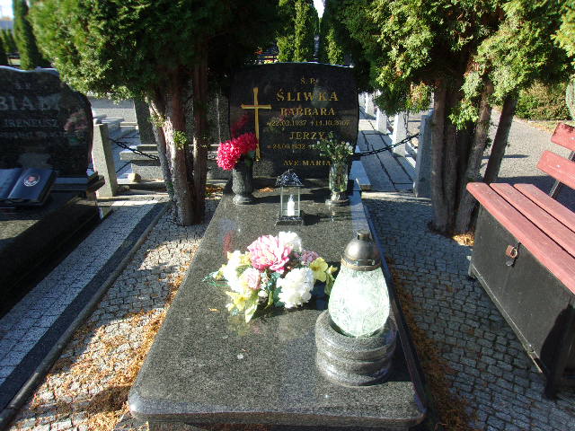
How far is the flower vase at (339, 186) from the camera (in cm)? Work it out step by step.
Endpoints: (338, 162), (338, 205)
True span ≈ 25.8 cm
Apparent span = 205 − 162 = 43 px
Focal length ≈ 450 px
Distance = focal length × true span ÷ apparent span = 450 × 25.8 ÷ 43 = 270.0 cm
